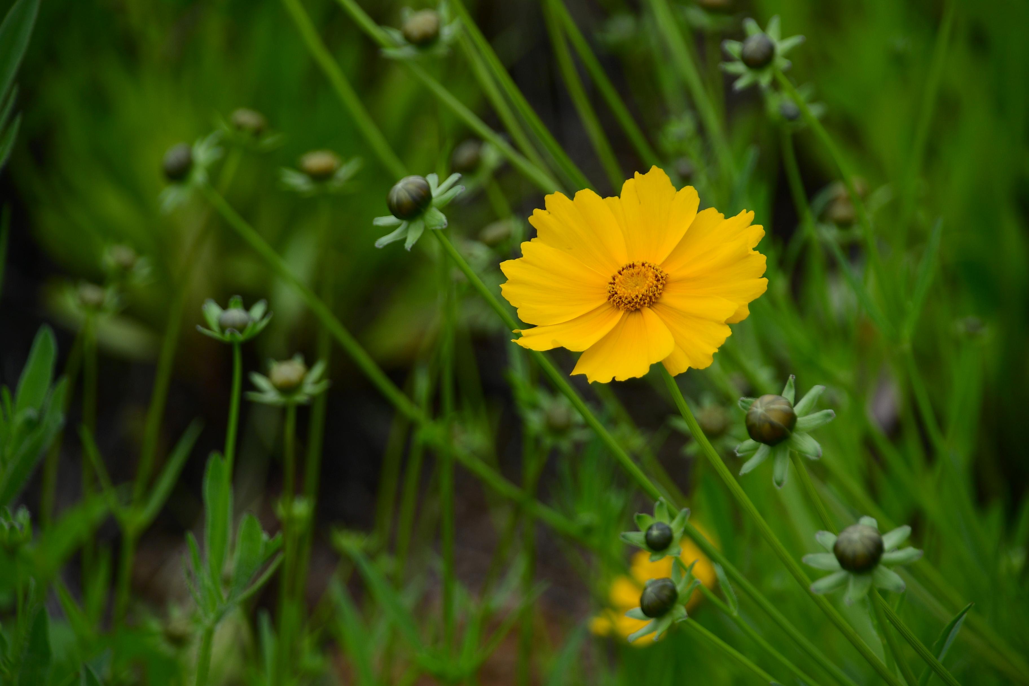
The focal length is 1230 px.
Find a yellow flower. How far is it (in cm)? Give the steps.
Location: (634, 278)
Endpoints: (502, 290), (763, 265)
Size in pixels = sqrt((763 - 502)^2 + (290 - 265)^2) = 262 px
True size: about 5.2 cm
Distance from the camera = focal length * true size / size in pixels = 1230 * 5.2 / 262 = 24.4 cm
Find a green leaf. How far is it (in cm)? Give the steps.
Location: (216, 517)
Endpoints: (216, 453), (216, 593)
Size in pixels = 593 - 453 = 140 px
True size: about 3.0 cm
Distance from the camera = focal length * true size / size in pixels = 1230 * 3.0 / 140 = 26.4 cm
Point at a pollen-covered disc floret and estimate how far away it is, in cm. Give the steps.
Location: (636, 286)
Endpoints: (607, 298), (665, 274)
Size in pixels = sqrt((665 - 607)^2 + (298 - 274)^2) = 63 px
True size: about 1.3 cm
Distance from the camera = focal length * true size / size in pixels = 1230 * 1.3 / 63 = 25.4 cm
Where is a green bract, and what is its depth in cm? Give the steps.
Location: (870, 574)
Endpoints: (805, 564), (921, 553)
Size in pixels = sqrt((921 - 805)^2 + (564 - 553)^2) = 117 px
True size: about 2.1 cm
Distance from the camera = focal length * true size / size in pixels = 1230 * 2.1 / 117 = 22.1 cm
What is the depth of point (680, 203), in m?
0.24
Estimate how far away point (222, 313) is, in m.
0.27
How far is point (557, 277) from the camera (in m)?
0.25
